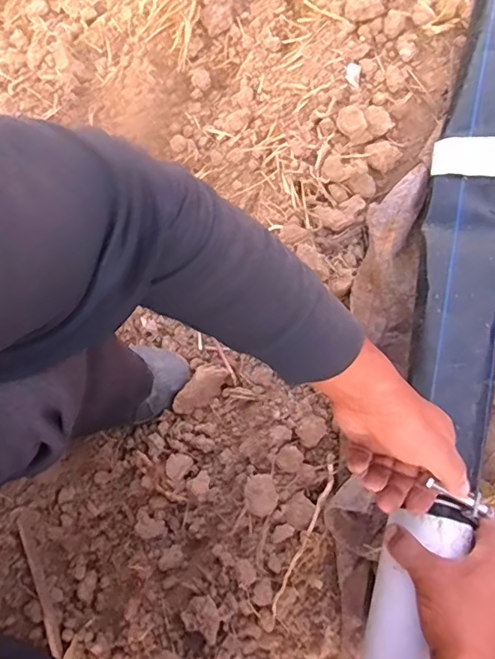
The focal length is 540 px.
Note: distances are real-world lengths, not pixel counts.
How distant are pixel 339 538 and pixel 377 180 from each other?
0.475 m

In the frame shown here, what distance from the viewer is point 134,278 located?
11.30 inches

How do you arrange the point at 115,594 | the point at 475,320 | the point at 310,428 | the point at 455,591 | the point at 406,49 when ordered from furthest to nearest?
the point at 406,49 → the point at 115,594 → the point at 310,428 → the point at 475,320 → the point at 455,591

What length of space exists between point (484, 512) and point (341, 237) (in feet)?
1.250

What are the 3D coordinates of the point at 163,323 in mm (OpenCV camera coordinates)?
(-117, -11, 760)

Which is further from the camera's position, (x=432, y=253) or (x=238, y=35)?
(x=238, y=35)

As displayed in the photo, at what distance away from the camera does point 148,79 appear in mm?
849

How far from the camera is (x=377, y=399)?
40.1cm

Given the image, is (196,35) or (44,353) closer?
(44,353)

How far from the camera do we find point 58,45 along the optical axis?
0.889m

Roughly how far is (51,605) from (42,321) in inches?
22.65

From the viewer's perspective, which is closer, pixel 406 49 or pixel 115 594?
pixel 115 594

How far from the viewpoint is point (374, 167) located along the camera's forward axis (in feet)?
2.427

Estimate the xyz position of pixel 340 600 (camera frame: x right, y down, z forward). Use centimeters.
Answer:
(10.2, 29.4, 59.7)

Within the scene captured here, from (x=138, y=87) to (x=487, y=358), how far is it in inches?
26.25

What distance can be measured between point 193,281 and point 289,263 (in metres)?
0.073

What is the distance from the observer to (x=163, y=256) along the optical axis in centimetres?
29.2

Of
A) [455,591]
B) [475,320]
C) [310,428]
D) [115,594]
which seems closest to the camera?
[455,591]

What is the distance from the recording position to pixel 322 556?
60.8 cm

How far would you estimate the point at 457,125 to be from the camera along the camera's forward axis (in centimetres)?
68.1

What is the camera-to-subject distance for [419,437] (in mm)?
404

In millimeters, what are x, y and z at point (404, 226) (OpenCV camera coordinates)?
(205, -136, 688)

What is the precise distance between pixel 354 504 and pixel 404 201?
388 millimetres
